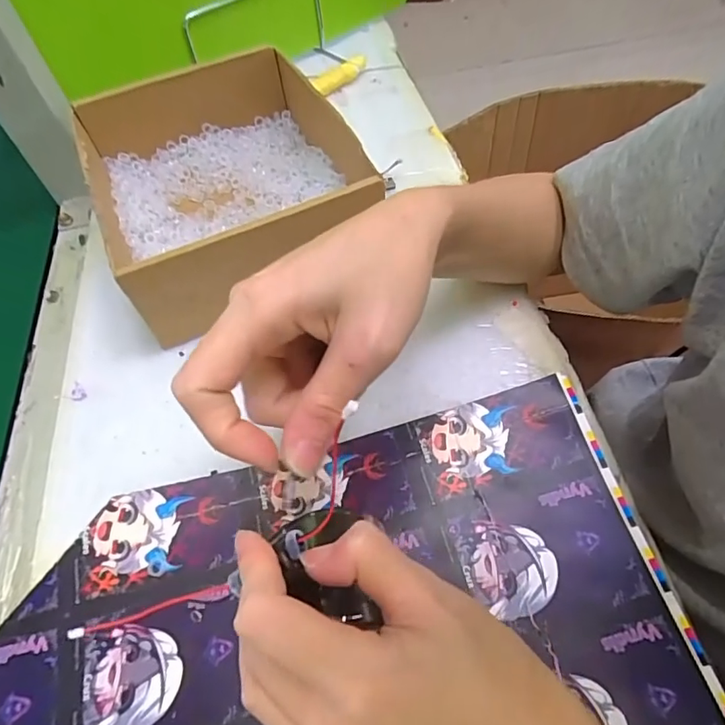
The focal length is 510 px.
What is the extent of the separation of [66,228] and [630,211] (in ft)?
1.389

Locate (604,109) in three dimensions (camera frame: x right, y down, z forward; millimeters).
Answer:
(419, -439, 885)

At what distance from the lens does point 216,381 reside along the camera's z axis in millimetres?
164

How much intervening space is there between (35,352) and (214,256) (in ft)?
0.541

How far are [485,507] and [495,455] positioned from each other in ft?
0.092

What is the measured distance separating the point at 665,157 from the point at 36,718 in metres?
0.385

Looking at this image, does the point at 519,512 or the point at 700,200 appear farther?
the point at 519,512

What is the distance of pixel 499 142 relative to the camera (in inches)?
35.29

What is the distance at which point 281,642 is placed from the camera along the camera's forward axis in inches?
5.97

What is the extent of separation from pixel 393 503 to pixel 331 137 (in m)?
0.268

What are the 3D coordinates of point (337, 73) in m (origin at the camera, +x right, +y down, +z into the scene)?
(-0.024, -0.278, 0.491)

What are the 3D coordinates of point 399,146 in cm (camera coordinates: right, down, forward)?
(3.2, -18.6, 43.9)

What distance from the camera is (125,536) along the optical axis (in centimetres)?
26.5

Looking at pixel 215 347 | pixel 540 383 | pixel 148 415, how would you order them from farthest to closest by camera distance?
pixel 148 415, pixel 540 383, pixel 215 347

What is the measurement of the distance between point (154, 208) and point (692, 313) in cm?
37.5

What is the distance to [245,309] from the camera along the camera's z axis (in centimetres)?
16.4

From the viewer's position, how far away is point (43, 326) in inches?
14.54

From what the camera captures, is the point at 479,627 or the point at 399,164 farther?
the point at 399,164

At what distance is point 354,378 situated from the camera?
174 mm

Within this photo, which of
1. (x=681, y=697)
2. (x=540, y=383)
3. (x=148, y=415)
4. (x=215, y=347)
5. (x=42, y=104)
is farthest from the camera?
(x=42, y=104)

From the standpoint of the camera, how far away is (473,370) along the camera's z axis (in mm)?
308

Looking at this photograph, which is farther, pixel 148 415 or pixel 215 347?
pixel 148 415

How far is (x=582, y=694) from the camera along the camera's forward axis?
0.220 meters
